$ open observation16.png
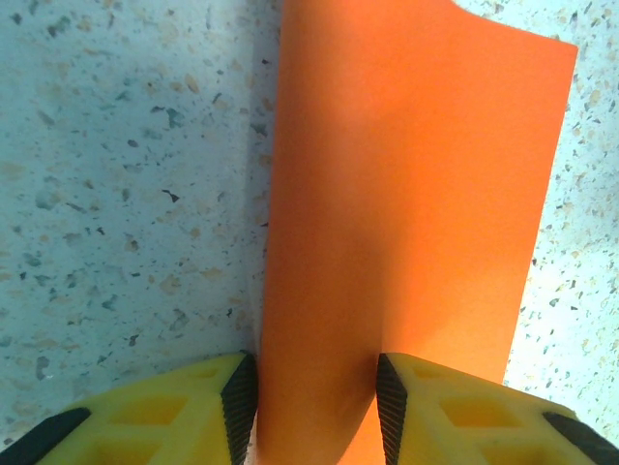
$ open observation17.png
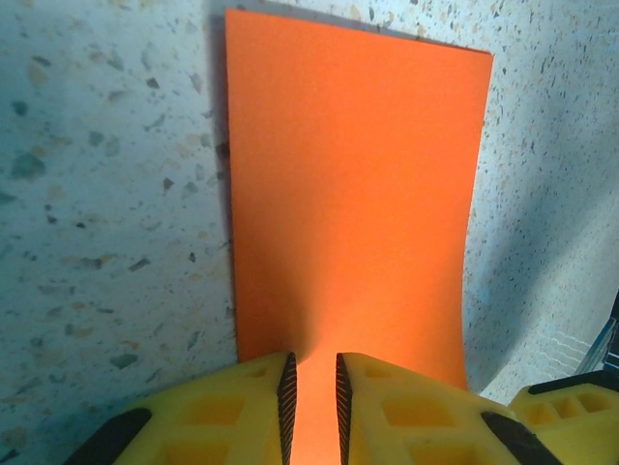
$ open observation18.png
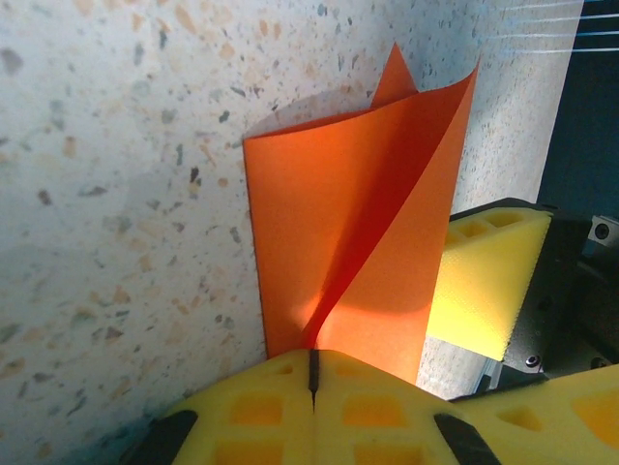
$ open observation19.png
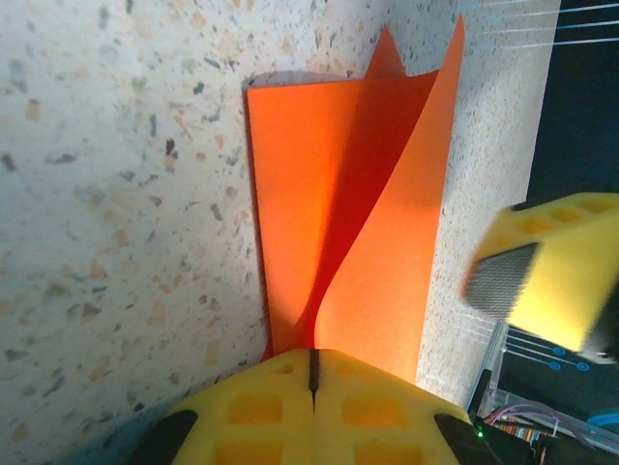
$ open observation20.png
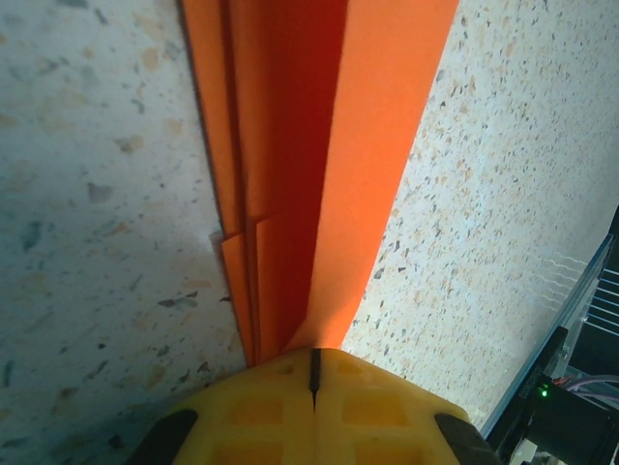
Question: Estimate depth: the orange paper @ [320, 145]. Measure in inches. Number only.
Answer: 2.4

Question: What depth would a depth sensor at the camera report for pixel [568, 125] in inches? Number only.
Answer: 7.7

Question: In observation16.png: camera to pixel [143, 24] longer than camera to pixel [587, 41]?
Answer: No.

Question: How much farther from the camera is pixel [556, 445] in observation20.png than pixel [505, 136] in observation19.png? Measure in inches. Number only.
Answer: 2.1

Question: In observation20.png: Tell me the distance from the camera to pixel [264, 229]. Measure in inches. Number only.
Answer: 2.5

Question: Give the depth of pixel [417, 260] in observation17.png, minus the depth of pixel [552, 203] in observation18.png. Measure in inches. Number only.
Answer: -17.8

